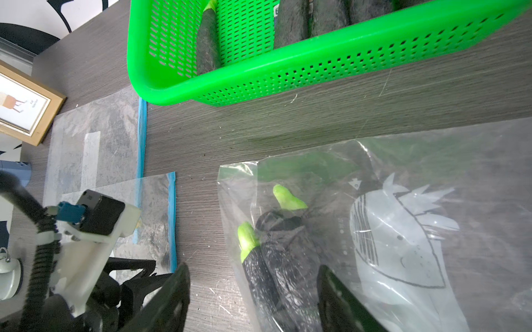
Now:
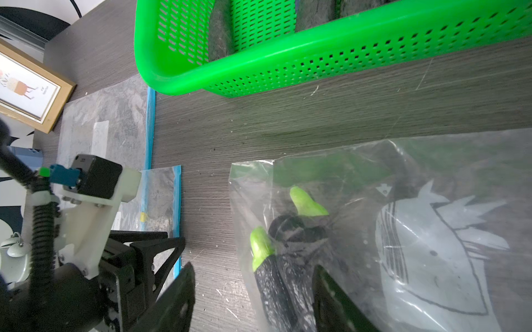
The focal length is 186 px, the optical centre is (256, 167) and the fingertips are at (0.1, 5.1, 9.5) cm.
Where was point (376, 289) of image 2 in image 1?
[353, 273]
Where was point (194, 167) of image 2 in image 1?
[185, 172]
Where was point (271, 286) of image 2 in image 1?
[258, 275]
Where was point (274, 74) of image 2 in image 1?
[256, 85]
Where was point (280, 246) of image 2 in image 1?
[263, 236]
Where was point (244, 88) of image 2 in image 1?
[230, 98]
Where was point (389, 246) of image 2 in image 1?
[362, 233]
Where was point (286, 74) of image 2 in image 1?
[266, 85]
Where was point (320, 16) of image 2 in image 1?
[294, 34]
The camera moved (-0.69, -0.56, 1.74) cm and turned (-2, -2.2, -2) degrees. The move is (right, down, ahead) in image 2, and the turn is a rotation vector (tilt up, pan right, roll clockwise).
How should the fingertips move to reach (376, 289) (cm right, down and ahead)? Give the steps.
Match in image 1: (353, 273)
Lens distortion: small
Corrected for the turn = (353, 273) rotated by (2, 2.2, 2) degrees = (357, 270)
Shift in x = 357 - 376 = -19 px
Pixels from centre = 357 - 256 = 101 px
Depth = (focal length × move right - pixels from centre × move ahead) / shift = (186 × (-0.69) - 101 × 1.74) / (-19) = (-128.34 - 175.74) / (-19) = -304.08 / (-19) = 16.0 cm
Right of the camera ≈ 10.4 cm
Down from the camera ≈ 9.8 cm
Offset = (right, down, depth) - fingertips = (10.4, 9.8, 16.0) - (0.1, 5.1, 9.5) = (10.3, 4.7, 6.5) cm
Would the fingertips close on that exact spot? no
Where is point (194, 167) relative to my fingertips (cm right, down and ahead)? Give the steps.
Match in image 1: (185, 172)
Lens distortion: small
Corrected for the turn = (185, 172) rotated by (2, 2.2, 2) degrees = (193, 163)
Shift in y = 163 - 167 = -4 px, too small to triangulate
Estimated depth ≈ 26.5 cm
Right of the camera = (x - centre x) × depth / focal length = (194 - 256) × 26.5 / 186 = -8.8 cm
Down from the camera = (y - centre y) × depth / focal length = (167 - 167) × 26.5 / 186 = 0.0 cm
Offset = (right, down, depth) - fingertips = (-8.8, 0.0, 26.5) - (0.1, 5.1, 9.5) = (-8.9, -5.1, 17.0) cm
Would the fingertips close on that exact spot? no
